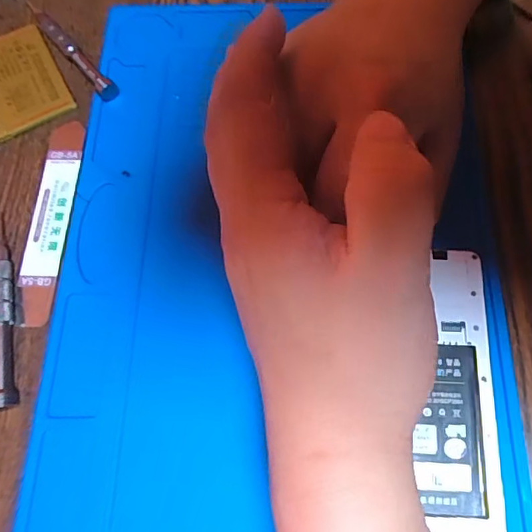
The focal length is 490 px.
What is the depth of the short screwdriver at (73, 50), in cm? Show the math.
Edges: (26, 1), (116, 97)
Actual span across the view ≈ 8.3 cm
Span in pixels = √((116 - 26)² + (97 - 1)²) = 132 px
Distance from the camera = focal length × actual span / span in pixels = 490 × 8.3 / 132 = 30.8 cm
